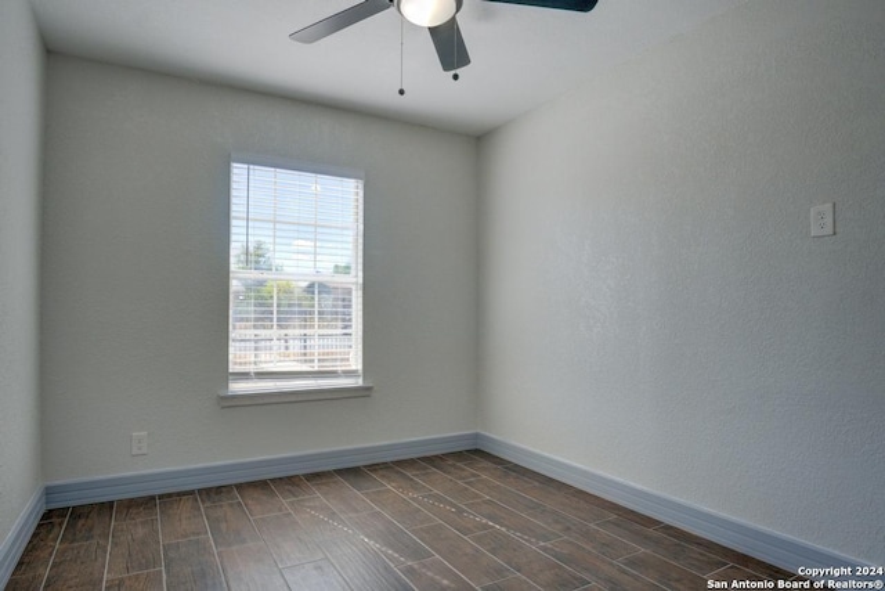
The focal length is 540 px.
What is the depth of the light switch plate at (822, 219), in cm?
221.9
